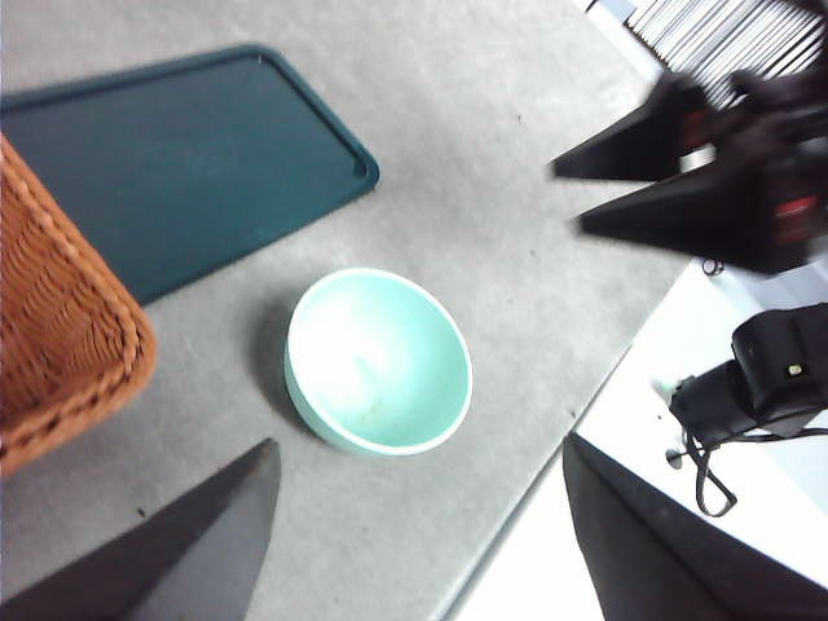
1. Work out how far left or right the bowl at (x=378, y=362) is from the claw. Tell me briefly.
Just about 3.3 cm left.
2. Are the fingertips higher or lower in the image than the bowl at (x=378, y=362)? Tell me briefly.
In the image, the fingertips appear lower than the bowl at (x=378, y=362).
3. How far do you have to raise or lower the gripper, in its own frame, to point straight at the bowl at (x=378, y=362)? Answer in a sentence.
Shift 10.7 cm down.
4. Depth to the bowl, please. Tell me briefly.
About 41.2 cm.
